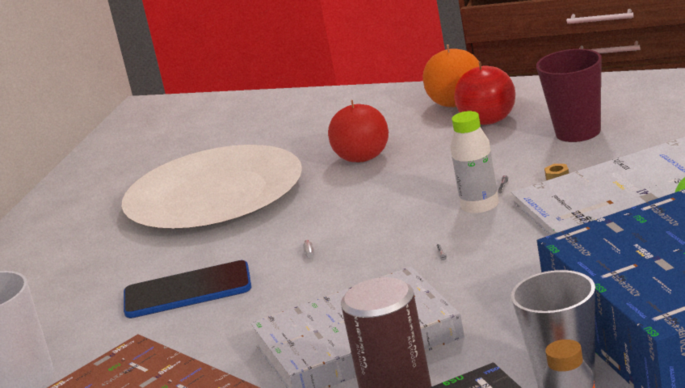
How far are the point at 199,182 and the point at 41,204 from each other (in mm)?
211

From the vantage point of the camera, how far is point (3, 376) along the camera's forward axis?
1.636 m

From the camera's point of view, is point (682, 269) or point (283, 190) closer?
point (682, 269)

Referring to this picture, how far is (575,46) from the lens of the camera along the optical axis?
11.713ft

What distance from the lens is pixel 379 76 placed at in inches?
113.56

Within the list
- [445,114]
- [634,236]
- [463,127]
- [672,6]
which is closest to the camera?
[634,236]

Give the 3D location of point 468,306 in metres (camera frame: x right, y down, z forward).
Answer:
(0.128, 0.114, 1.648)

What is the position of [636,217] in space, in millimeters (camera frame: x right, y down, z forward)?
(286, 22, 1586)

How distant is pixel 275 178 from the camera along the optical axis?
200.2cm

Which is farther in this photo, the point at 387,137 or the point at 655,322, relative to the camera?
the point at 387,137

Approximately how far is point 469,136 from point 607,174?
16.6cm

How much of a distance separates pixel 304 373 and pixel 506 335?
202mm

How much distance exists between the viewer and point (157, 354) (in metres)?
1.650

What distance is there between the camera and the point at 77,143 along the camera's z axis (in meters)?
2.250

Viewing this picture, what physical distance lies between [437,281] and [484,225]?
12.5 centimetres

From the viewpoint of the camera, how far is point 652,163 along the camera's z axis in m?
1.836

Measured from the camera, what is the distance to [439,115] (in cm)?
210.8
